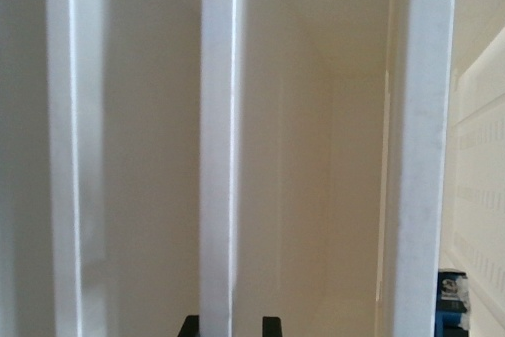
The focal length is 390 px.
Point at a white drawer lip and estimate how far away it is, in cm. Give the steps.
Position in the image: (219, 161)
Edges: (200, 200), (237, 201)
Size in pixels = √((237 − 200)² + (201 − 200)²) = 37 px
Actual size ≈ 1.3 cm
Depth = focal length × actual size ÷ size in pixels = 390 × 1.3 ÷ 37 = 13.7 cm
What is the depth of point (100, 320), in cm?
17.5
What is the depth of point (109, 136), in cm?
17.5
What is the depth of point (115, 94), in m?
0.177
